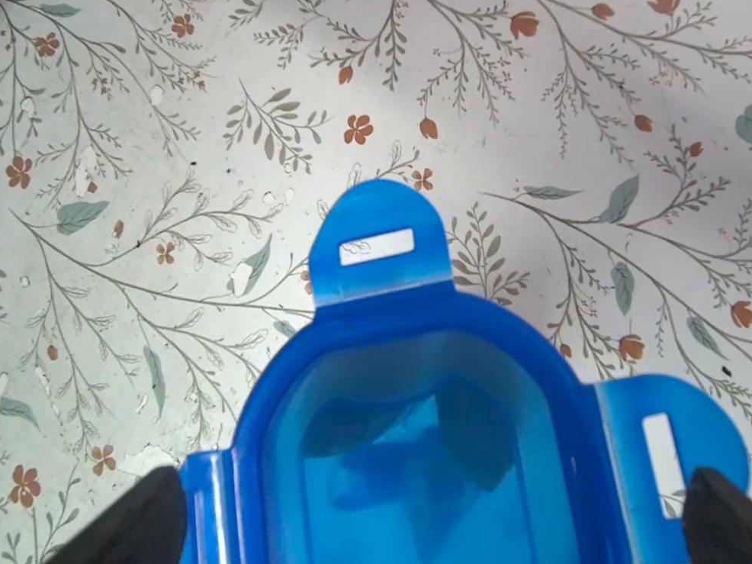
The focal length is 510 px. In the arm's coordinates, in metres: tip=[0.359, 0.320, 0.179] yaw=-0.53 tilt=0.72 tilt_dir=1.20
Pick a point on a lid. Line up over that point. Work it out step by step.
Lid: at (429, 512)
Going straight down, the gripper lands at: (454, 466)
Error right in the picture ≈ -0.006 m
Error up in the picture ≈ -0.009 m
Picture right, in the arm's axes = (cos(yaw), sin(yaw)) = (cos(-0.53), sin(-0.53)) = (0.863, -0.506)
Picture up, in the arm's axes = (-sin(yaw), cos(yaw)) = (0.506, 0.863)
Move = error right × picture right + error up × picture up = -0.006 × (0.863, -0.506) + (-0.009) × (0.506, 0.863) = (-0.010, -0.005) m
Target = tip + move = (0.359, 0.320) + (-0.010, -0.005) = (0.349, 0.315) m
Distance to move = √((-0.010)² + (-0.005)²) = 0.011 m
Lined up before moving (within 0.02 m)? 0.011 < 0.02, so yes
